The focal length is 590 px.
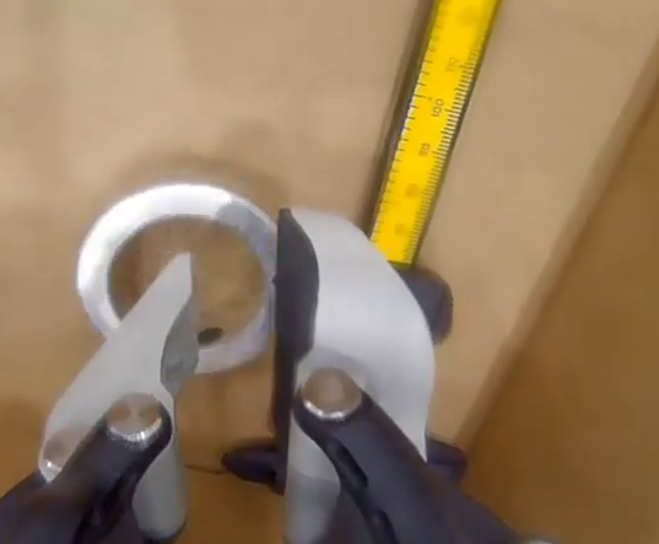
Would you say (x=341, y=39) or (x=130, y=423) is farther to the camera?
(x=341, y=39)

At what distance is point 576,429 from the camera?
0.155 meters

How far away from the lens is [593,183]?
162mm

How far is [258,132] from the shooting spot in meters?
0.139

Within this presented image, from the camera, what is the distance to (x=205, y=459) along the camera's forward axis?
16.9 cm

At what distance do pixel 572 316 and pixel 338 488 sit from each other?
10.2cm

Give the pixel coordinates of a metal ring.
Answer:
(168, 198)

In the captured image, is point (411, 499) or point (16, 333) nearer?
point (411, 499)

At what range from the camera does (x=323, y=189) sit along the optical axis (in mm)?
148

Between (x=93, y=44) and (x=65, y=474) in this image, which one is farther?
(x=93, y=44)

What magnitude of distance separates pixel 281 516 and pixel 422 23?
133 mm

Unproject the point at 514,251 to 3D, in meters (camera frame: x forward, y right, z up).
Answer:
(0.166, 0.049, 0.005)

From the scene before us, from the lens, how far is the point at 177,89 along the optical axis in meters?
0.131

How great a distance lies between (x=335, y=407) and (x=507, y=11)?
105 mm

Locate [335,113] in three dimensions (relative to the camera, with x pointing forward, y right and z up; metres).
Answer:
(0.142, 0.001, 0.038)

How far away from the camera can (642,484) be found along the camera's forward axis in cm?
13.5

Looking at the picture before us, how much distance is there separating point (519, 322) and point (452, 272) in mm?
27

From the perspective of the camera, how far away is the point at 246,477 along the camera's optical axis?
0.169 meters
